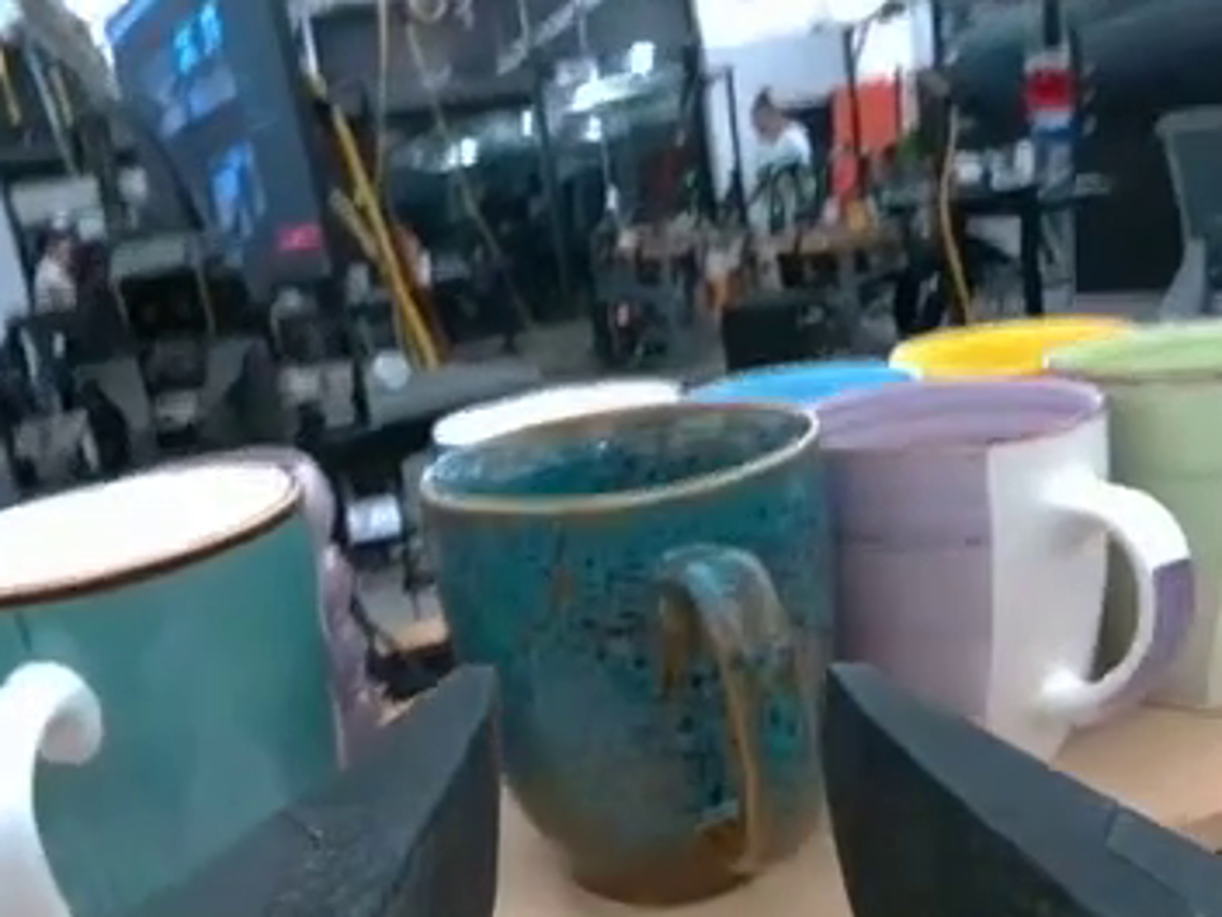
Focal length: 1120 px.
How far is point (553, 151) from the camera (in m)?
4.502
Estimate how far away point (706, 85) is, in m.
4.576
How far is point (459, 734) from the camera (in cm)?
8.7
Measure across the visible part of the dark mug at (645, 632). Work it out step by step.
Physical size ≈ 13.3 cm
Opposite edges: (612, 416), (686, 900)
Size in the image = √((686 − 612)² + (900 − 416)²) = 490 px
